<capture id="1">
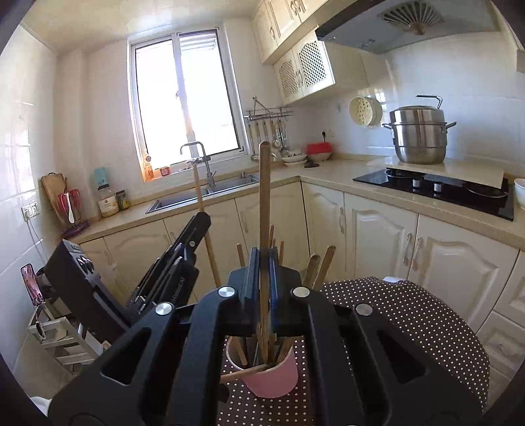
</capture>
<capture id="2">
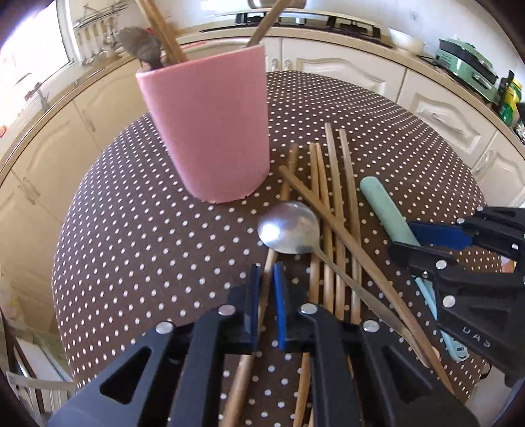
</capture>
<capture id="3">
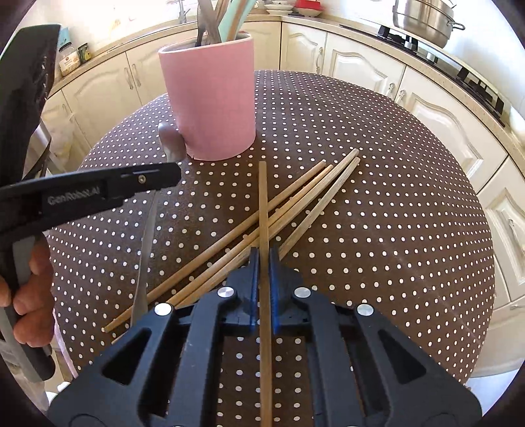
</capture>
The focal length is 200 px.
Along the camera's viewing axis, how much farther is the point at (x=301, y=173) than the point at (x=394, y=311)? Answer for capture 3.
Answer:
0.07 m.
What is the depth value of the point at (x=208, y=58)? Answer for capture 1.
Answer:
1.51 m.
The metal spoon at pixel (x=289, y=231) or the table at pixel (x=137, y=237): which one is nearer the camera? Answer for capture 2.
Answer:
The metal spoon.
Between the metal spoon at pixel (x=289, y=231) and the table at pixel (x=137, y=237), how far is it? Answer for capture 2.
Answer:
0.12 m.
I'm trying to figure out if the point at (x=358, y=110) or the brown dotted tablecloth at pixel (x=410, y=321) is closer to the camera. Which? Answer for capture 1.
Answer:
The brown dotted tablecloth at pixel (x=410, y=321).
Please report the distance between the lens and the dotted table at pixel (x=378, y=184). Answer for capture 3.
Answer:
0.17 m.
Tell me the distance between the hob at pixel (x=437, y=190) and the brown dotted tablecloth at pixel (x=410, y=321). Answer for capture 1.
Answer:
0.51 m.
